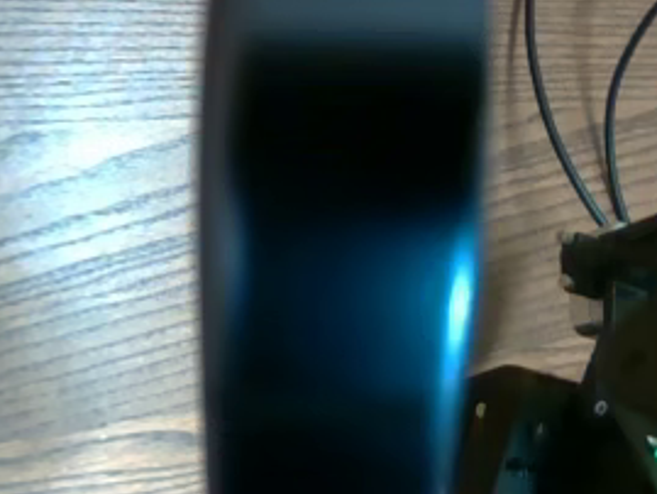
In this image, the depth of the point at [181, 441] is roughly 33 cm.
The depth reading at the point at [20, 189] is 30 cm.
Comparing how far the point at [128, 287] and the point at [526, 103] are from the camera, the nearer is the point at [128, 287].
